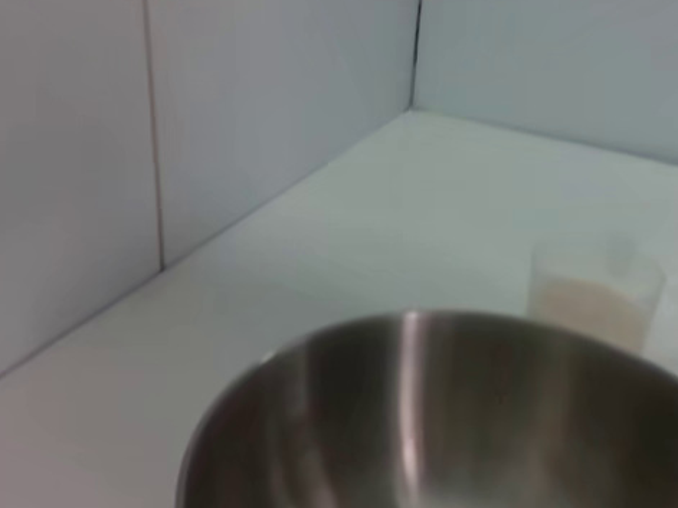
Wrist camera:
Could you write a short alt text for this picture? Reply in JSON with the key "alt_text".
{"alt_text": "A shiny metal bowl-like container in front of a small translucent cup on a white surface, with pale walls behind"}
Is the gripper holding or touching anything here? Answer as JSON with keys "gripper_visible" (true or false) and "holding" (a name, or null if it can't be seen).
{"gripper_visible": false, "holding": null}
How far from the camera would you say the spot at pixel [395, 36] is? Roughly is fine.
80cm
what depth is the bowl at [491, 462] at
Roughly is fine.
41cm
Please report the distance between the lens and the spot at pixel [360, 436]. Roughly is fine.
40cm
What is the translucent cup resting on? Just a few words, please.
a white surface
